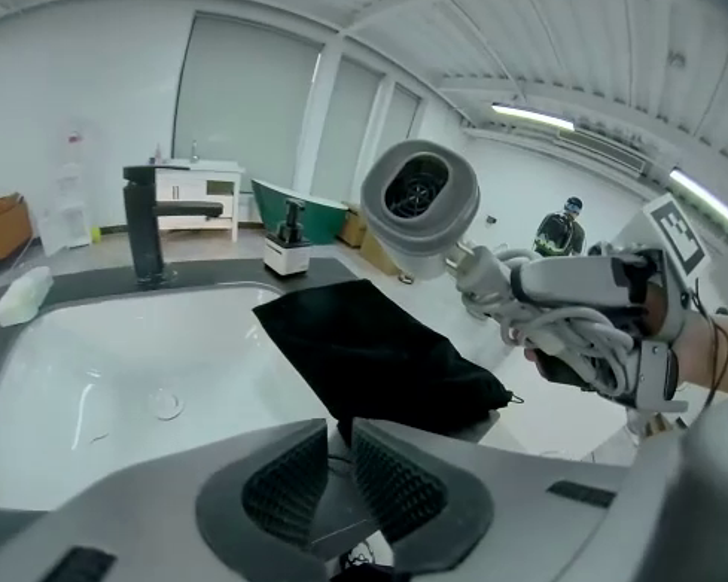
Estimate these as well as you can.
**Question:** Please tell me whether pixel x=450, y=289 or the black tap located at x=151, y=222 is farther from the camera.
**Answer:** Pixel x=450, y=289 is deeper.

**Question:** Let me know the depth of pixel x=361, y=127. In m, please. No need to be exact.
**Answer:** I'd say 3.02 metres.

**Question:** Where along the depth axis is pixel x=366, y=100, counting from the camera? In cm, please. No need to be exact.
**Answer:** That's 282 centimetres.

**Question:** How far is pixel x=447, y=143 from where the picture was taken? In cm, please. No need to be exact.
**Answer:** Its depth is about 387 centimetres.

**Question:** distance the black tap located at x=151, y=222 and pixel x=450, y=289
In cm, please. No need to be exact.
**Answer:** About 304 centimetres.

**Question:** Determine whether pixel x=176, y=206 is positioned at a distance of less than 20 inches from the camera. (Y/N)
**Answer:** Y

